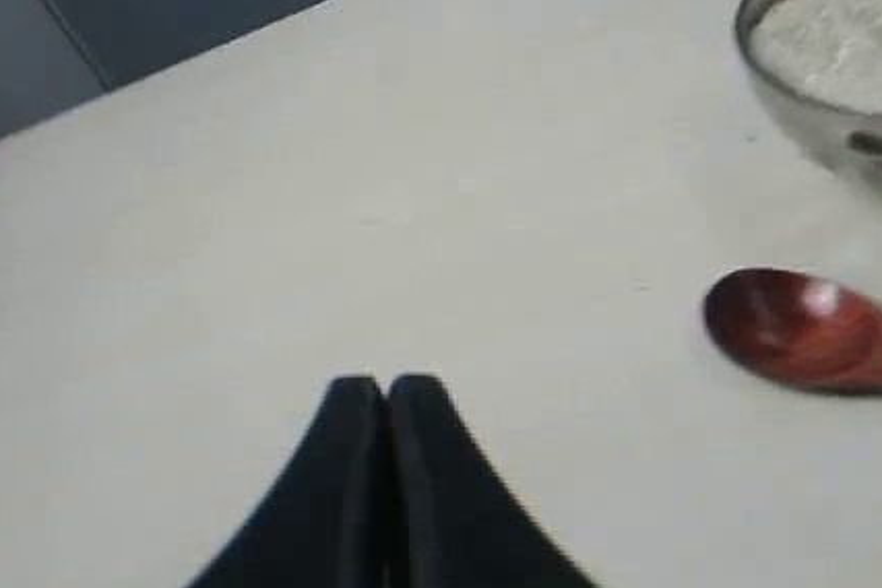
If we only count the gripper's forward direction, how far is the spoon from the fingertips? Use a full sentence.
Projected onto the approach axis, the distance from the fingertips to the spoon comes to 7.0 inches.
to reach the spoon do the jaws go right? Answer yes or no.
yes
